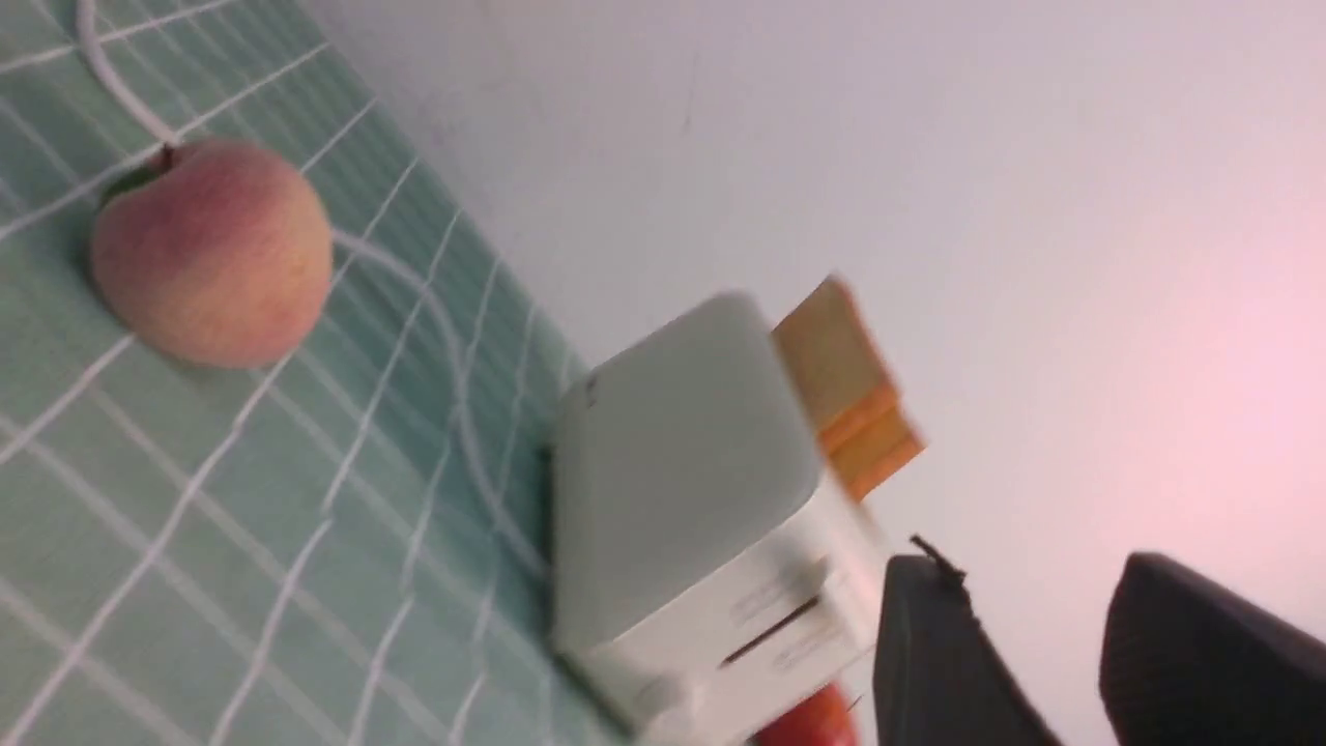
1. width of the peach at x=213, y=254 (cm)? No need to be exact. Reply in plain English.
Probably around 8 centimetres.
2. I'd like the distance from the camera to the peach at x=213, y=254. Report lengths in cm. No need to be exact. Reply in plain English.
Maybe 30 centimetres.
